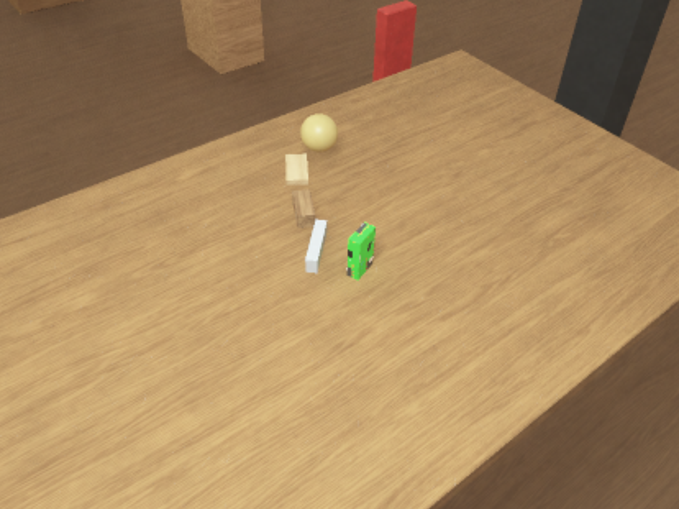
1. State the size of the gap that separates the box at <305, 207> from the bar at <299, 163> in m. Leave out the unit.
0.040
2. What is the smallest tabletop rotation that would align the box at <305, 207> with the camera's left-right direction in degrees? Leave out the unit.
80
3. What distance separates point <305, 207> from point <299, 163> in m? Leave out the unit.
0.123
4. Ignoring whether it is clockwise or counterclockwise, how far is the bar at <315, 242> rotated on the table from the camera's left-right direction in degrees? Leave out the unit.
82
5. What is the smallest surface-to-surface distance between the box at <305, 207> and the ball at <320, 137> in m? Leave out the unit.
0.104
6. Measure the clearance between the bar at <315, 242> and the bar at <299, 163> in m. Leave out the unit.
0.104
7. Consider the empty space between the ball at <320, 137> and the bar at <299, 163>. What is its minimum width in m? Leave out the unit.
0.010
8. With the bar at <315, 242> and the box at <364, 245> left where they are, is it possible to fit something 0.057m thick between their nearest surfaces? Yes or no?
no
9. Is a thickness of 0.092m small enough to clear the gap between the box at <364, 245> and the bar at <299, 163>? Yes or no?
yes
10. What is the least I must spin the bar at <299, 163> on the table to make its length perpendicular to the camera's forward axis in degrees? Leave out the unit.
86
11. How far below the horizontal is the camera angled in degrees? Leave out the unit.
43
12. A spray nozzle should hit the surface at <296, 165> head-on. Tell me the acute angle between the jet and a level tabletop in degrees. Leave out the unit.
90
